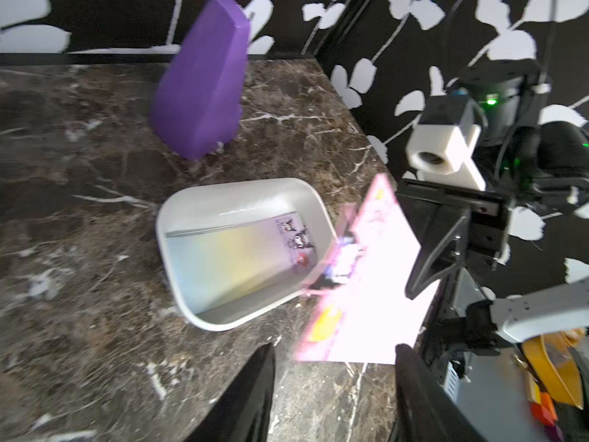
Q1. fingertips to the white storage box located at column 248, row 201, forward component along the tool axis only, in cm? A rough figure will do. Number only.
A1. 28

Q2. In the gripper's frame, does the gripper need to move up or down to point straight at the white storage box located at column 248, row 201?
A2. down

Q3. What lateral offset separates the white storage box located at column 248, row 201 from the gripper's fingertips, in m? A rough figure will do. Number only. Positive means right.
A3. -0.12

